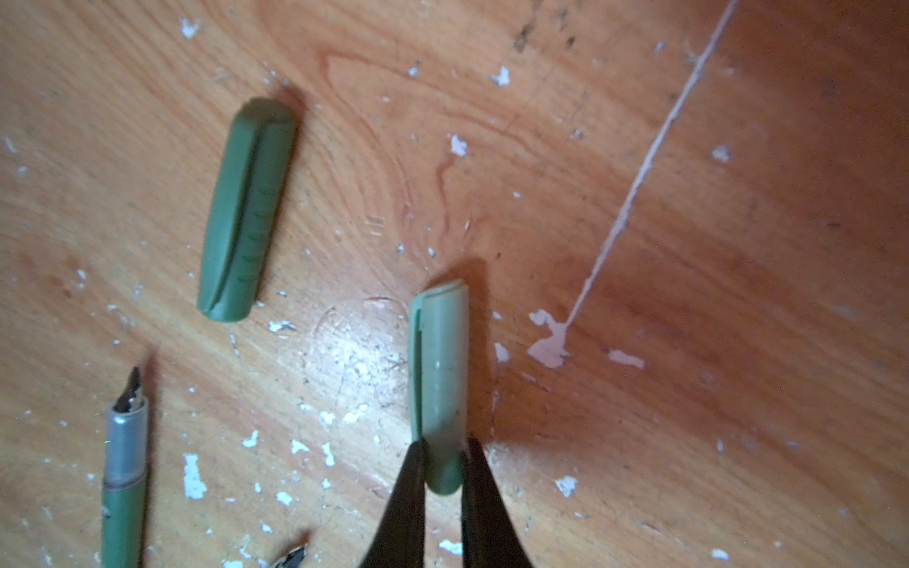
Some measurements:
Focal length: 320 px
1. Shove the pale green pen cap @ (440, 373) away from the dark green cap @ (248, 212): does it go left or right in this picture?
(A) right
(B) left
(A) right
2. If the photo were mistakenly rotated 180 degrees and then flipped top-to-bottom, which side of centre would the dark green cap @ (248, 212) be on, right or left?
(A) right
(B) left
(A) right
3. Which of the pale green pen cap @ (440, 373) or the dark green cap @ (248, 212) survives longer if the picture is cropped upward from its bottom?
(A) the pale green pen cap
(B) the dark green cap
(B) the dark green cap
